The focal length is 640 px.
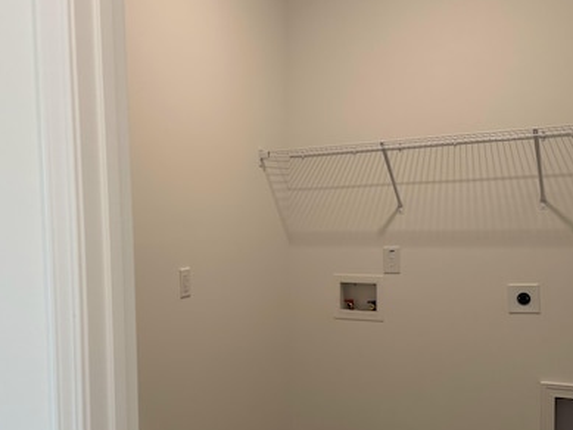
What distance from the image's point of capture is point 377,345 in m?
3.12

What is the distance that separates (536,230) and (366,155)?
844mm

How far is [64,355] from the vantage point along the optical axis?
995mm

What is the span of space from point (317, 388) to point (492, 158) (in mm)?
1423

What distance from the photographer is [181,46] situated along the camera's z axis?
2.52 meters

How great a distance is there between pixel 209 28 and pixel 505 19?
4.19 feet

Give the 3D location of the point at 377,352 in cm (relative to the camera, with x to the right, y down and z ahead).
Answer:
(45, 68, 312)

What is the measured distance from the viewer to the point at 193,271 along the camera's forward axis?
256cm

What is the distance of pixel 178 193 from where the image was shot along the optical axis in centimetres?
248

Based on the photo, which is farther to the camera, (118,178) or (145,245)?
(145,245)

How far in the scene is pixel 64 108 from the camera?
39.0 inches

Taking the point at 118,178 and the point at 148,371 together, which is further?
the point at 148,371

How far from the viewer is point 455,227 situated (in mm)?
2951

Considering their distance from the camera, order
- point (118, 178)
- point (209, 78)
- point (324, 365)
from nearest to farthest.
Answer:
point (118, 178)
point (209, 78)
point (324, 365)

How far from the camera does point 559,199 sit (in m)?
2.78

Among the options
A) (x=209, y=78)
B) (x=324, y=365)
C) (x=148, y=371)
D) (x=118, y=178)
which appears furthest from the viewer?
(x=324, y=365)

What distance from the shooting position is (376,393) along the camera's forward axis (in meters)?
3.14

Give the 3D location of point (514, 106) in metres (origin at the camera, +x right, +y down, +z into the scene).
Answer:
(0.99, -0.46, 2.87)

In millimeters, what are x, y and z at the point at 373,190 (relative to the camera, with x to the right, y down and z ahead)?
(415, -113, 3112)

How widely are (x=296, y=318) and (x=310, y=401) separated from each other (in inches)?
17.3

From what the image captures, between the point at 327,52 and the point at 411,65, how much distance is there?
0.44m

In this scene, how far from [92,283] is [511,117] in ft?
7.65

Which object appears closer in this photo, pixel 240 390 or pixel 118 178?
pixel 118 178
